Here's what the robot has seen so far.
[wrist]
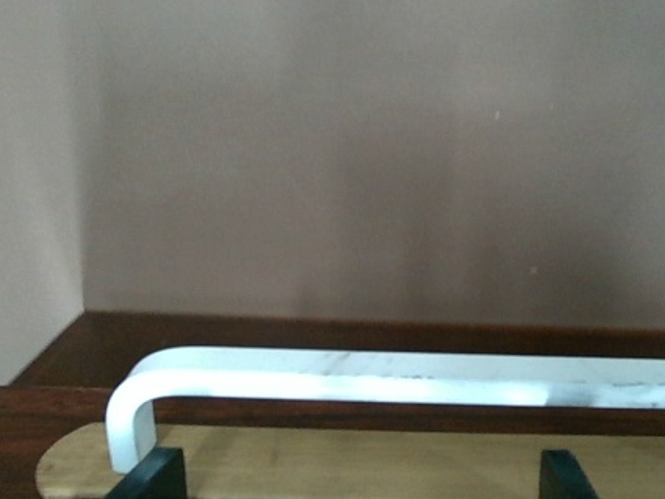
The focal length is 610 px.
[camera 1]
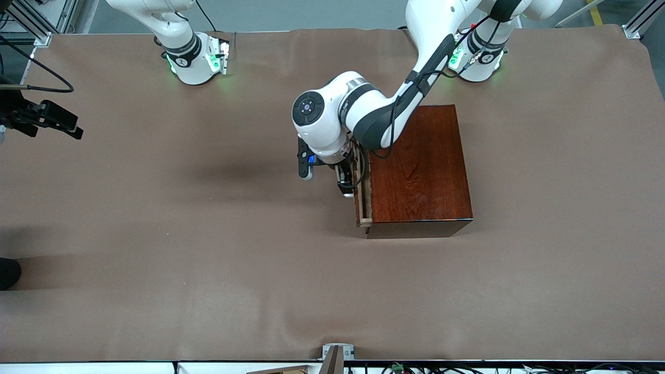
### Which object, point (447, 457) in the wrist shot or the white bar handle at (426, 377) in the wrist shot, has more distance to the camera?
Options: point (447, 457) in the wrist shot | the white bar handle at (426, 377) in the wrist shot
point (447, 457) in the wrist shot

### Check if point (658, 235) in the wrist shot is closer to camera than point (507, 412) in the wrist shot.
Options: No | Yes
No

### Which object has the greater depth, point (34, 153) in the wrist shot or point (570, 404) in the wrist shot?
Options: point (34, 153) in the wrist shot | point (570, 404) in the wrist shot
point (34, 153) in the wrist shot

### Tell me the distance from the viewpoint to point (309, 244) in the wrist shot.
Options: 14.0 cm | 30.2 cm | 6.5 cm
30.2 cm

